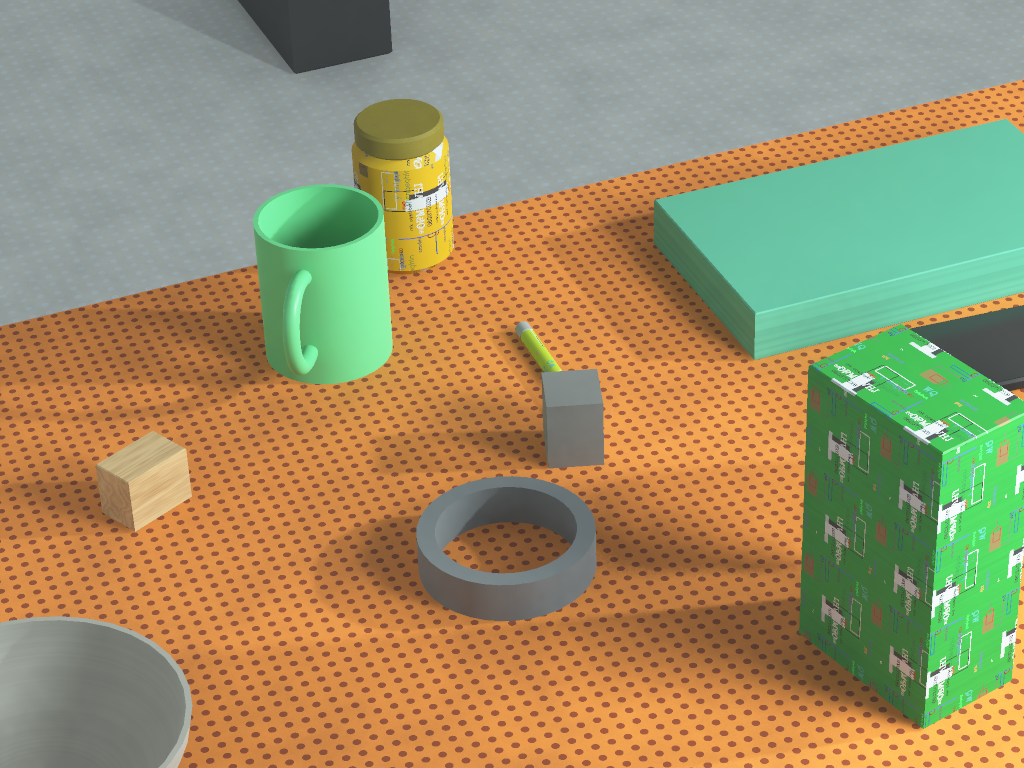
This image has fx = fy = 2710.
### Can you measure the surface at [798, 458] to the surface at [76, 637]? Round it. Reply in plain English.
From the surface at [798, 458] to the surface at [76, 637] it is 43 cm.

### farther from camera: the box seen at [912, 523] or the surface at [93, 49]? Reply in plain English.
Of the box seen at [912, 523] and the surface at [93, 49], the one farther from the camera is the surface at [93, 49].

### closer one? the jar seen at [407, 180] / the surface at [666, 155]
Reply in plain English.
Weighing the jar seen at [407, 180] against the surface at [666, 155] for camera distance, the nearer is the jar seen at [407, 180].

### Determine the additional camera distance of the surface at [92, 262] over the surface at [798, 458]. Round it. Reply in plain English.
Along the optical axis, the surface at [92, 262] is offset behind the surface at [798, 458] by 145 cm.

### Give the range difference of the surface at [756, 109] relative to the surface at [737, 268]. Round it. Reply in plain English.
Measured from the camera, the surface at [756, 109] sits behind the surface at [737, 268] by 159 cm.

